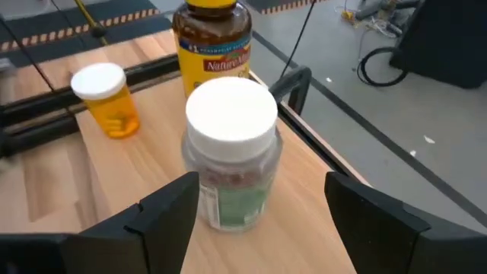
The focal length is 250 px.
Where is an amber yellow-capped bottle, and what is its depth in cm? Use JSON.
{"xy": [211, 42], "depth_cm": 20.6}
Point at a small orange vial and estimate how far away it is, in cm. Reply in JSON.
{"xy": [109, 99], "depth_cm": 22.1}
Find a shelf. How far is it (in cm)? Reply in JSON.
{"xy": [52, 189], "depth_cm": 26.9}
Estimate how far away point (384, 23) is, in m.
2.288
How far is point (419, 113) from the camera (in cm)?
155.8
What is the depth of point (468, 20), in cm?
145.4
